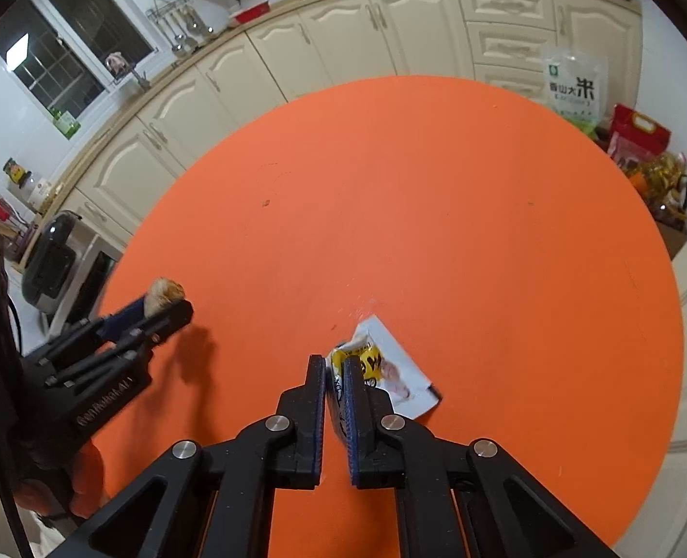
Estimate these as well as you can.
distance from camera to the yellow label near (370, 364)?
5.3 inches
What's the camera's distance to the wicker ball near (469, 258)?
not in frame
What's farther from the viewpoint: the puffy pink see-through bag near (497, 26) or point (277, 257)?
no puffy pink see-through bag in view
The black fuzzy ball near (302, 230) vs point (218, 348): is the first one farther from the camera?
not in the image
